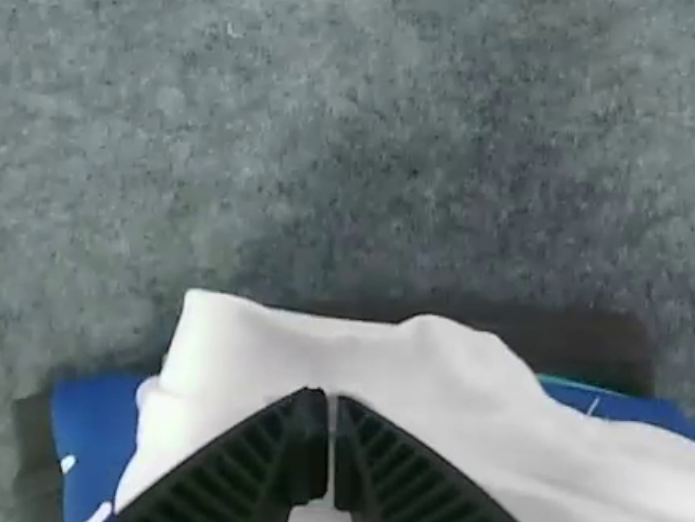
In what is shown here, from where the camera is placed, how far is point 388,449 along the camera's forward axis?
4.56 inches

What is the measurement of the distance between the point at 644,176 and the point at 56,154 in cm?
17.2

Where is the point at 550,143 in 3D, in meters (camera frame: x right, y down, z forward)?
(0.062, -0.036, 0.219)

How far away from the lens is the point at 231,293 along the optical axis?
20.4 centimetres

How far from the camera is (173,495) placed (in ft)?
0.325

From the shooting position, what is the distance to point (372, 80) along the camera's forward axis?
21.4 centimetres

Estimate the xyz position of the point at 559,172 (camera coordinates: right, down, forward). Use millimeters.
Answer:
(64, -27, 218)

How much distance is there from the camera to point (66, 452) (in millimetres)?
151

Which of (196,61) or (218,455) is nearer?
(218,455)

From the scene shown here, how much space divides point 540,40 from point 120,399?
159 mm

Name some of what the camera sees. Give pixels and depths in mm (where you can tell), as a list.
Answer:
- white shirt [490,421]
- blue shirt [88,436]: 151 mm

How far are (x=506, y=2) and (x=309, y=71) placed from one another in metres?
0.064

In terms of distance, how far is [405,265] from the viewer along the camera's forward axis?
0.690 feet

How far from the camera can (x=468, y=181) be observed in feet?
0.705

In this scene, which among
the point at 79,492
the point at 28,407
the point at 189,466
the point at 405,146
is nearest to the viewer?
the point at 189,466

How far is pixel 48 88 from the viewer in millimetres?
204

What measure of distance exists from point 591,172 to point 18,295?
0.551 feet

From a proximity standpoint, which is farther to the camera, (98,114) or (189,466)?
(98,114)
